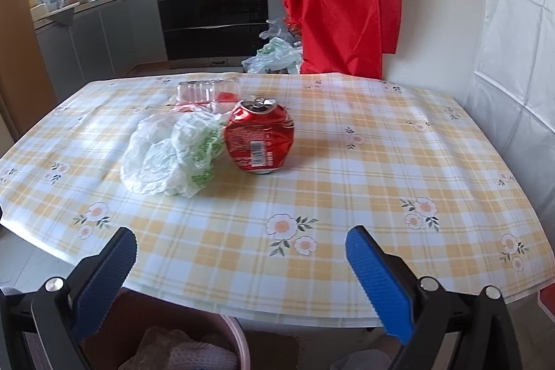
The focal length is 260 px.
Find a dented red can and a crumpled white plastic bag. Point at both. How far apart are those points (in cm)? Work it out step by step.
Dented red can: at (261, 135), depth ~ 37.2 cm
Crumpled white plastic bag: at (173, 152), depth ~ 34.6 cm
Offset in the image plane ~ 12.1 cm
Depth offset = 37.2 - 34.6 = 2.6 cm
Distance = sqrt(offset in the image plane**2 + depth offset**2) = sqrt(12.1**2 + 2.6**2) = 12.4 cm
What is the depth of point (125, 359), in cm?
34.0
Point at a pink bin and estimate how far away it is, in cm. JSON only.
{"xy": [241, 344], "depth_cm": 28.7}
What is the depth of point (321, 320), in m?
0.219
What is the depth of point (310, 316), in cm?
22.1
